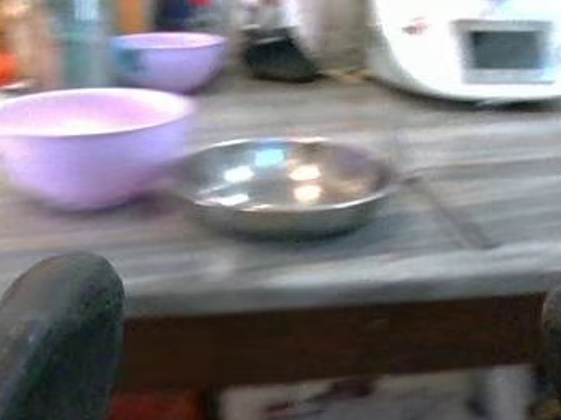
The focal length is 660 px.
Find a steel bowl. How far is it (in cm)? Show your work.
Position in the image: (262, 187)
Edges: (172, 188), (393, 188)
Span in pixels = 393 − 172 = 221 px
True span ≈ 14.9 cm
Depth = focal length × true span ÷ span in pixels = 660 × 14.9 ÷ 221 = 44.5 cm
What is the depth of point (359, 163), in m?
0.490
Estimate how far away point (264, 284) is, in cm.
36.8
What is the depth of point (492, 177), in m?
0.533
